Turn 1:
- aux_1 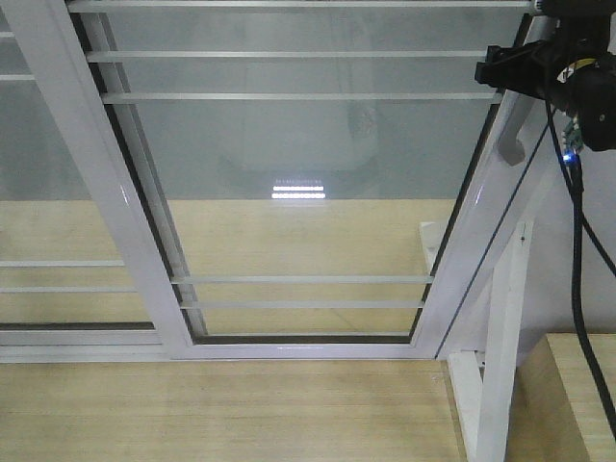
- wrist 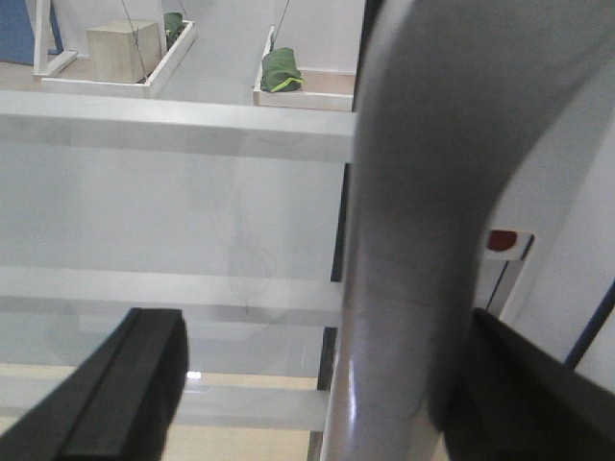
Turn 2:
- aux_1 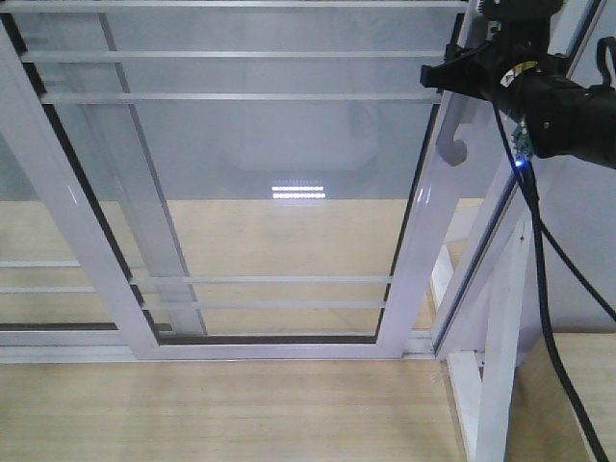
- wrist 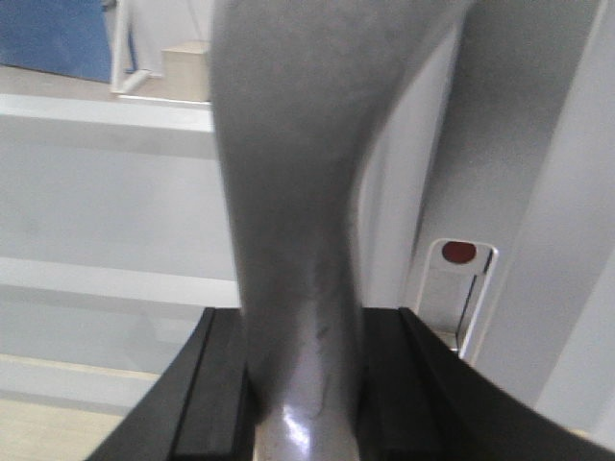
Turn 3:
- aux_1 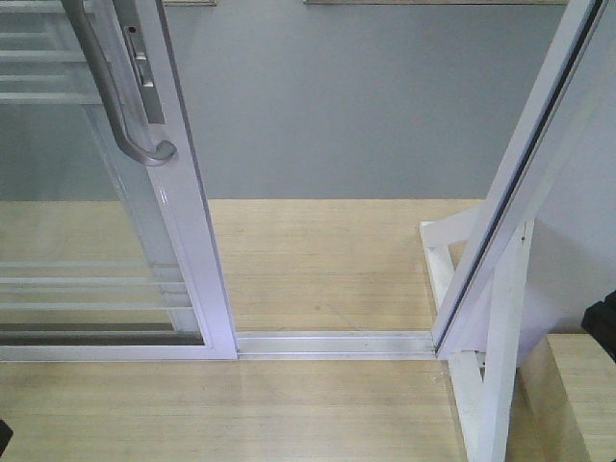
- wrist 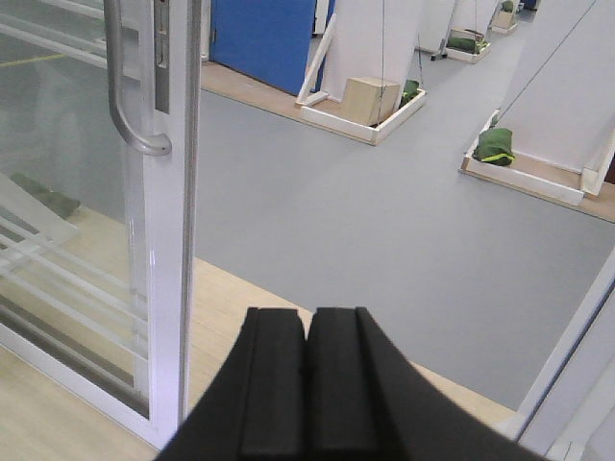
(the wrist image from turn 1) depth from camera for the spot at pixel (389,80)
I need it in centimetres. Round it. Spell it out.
seven centimetres
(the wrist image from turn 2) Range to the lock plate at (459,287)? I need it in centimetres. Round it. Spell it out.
twenty centimetres
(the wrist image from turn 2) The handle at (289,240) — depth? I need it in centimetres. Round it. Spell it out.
seven centimetres
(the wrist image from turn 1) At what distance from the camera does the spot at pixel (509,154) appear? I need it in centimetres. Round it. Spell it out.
seven centimetres
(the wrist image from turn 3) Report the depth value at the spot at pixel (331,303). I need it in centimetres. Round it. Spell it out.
one hundred sixty-three centimetres
